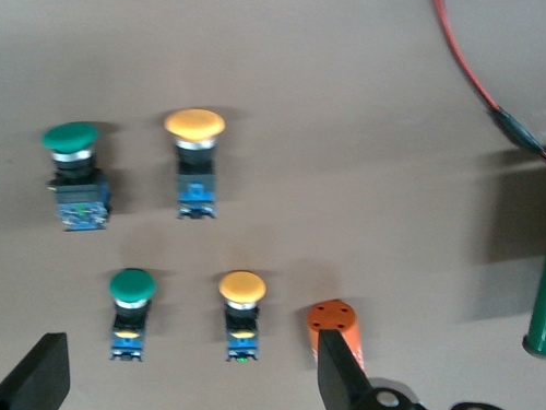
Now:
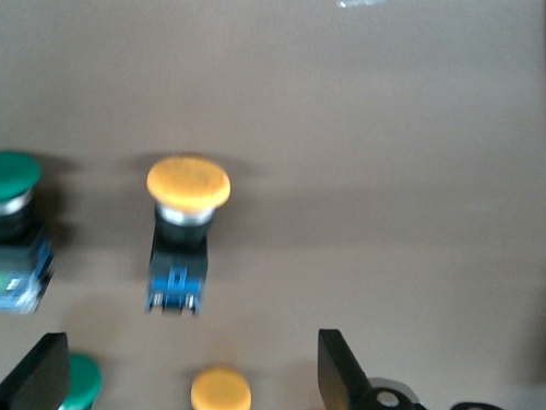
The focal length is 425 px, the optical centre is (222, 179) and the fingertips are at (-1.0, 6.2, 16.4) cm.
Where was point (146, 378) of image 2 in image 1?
[187, 283]
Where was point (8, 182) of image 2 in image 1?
[77, 138]
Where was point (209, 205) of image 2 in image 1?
[209, 133]
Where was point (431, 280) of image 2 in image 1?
[386, 184]
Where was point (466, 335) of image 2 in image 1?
[423, 224]
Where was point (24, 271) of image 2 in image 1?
[94, 202]
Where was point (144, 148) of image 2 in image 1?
[163, 108]
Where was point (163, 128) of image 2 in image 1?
[174, 92]
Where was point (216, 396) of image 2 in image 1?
[237, 285]
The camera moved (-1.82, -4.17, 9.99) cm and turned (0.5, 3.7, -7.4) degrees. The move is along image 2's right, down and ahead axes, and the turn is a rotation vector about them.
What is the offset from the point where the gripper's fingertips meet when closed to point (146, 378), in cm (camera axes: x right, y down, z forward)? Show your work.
Match in image 1: (187, 283)
Lens distortion: small
Corrected for the turn = (187, 283) rotated by (-0.5, -3.7, 7.4) degrees = (146, 281)
Shift in y = 281 - 378 = -97 px
Pixels from centre = 281 - 179 = 102 px
Depth = (focal length * move down - pixels from centre * move ahead) / shift = (425 * (-4.17) - 102 * 9.99) / (-97) = (-1772.25 - 1018.98) / (-97) = -2791.23 / (-97) = 28.8 cm
Right of the camera = (x - centre x) * depth / focal length = (146 - 222) * 28.8 / 425 = -5.2 cm
Down from the camera = (y - centre y) * depth / focal length = (378 - 179) * 28.8 / 425 = 13.5 cm
Offset = (right, down, depth) - fingertips = (-5.2, 13.5, 28.8) - (-1.0, 6.2, 16.4) = (-4.2, 7.3, 12.4) cm
If I closed now, would that point be between the fingertips? no
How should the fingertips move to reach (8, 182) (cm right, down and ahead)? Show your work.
Match in image 1: (77, 138)
Lens distortion: small
Corrected for the turn = (77, 138) rotated by (-0.5, -3.7, 7.4) degrees = (52, 120)
Shift in y = 120 - 182 = -62 px
Pixels from centre = 120 - 179 = -59 px
Depth = (focal length * move down - pixels from centre * move ahead) / shift = (425 * (-4.17) - (-59) * 9.99) / (-62) = (-1772.25 - (-589.41)) / (-62) = -1182.84 / (-62) = 19.1 cm
Right of the camera = (x - centre x) * depth / focal length = (8 - 222) * 19.1 / 425 = -9.6 cm
Down from the camera = (y - centre y) * depth / focal length = (182 - 179) * 19.1 / 425 = 0.1 cm
Offset = (right, down, depth) - fingertips = (-9.6, 0.1, 19.1) - (-1.0, 6.2, 16.4) = (-8.6, -6.1, 2.7) cm
If I closed now, would that point be between the fingertips? no
